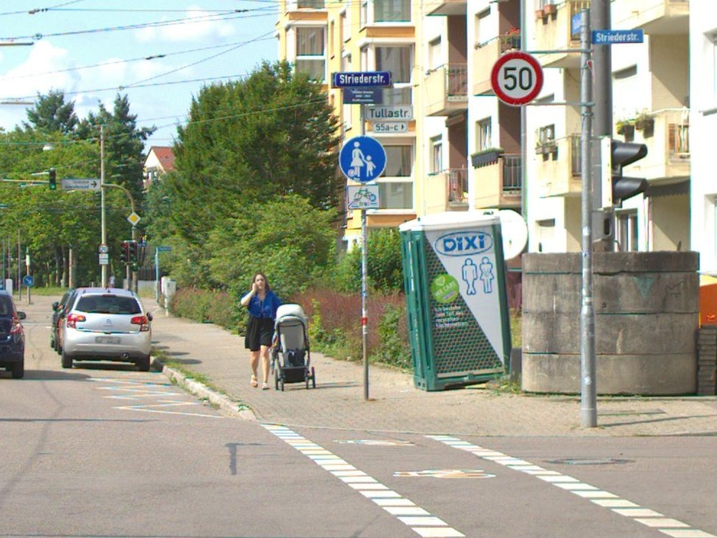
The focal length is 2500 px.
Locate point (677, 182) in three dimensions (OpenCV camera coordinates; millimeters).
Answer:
(5968, -1606, 47442)

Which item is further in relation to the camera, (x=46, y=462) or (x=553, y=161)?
(x=553, y=161)

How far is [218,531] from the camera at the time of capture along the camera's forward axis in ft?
49.3

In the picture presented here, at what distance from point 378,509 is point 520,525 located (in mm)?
1367

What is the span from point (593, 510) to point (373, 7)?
6283 centimetres

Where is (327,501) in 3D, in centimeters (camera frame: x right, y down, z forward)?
(-22, 160, 1737)

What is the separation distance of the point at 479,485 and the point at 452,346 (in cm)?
1413

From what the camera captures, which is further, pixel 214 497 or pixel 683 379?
pixel 683 379

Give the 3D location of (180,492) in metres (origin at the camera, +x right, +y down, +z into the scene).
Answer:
(-1.29, 1.60, 18.00)

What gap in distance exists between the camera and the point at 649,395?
99.3 feet

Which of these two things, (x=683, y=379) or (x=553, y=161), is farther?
(x=553, y=161)

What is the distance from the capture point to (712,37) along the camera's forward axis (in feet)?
156

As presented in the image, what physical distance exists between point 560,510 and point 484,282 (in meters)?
16.4

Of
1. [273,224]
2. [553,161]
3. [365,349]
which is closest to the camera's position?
[365,349]

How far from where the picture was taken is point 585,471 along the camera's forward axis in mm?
20463

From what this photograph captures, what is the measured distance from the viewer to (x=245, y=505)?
1700 cm

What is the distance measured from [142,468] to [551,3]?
131 feet

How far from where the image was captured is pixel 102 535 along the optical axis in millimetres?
14692

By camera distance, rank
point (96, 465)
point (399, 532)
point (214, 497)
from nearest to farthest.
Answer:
point (399, 532), point (214, 497), point (96, 465)

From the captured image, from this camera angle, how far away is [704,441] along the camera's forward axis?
25.2 m

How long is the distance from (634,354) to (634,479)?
1081cm

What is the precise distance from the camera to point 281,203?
251 ft

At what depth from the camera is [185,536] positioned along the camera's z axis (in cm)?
1468
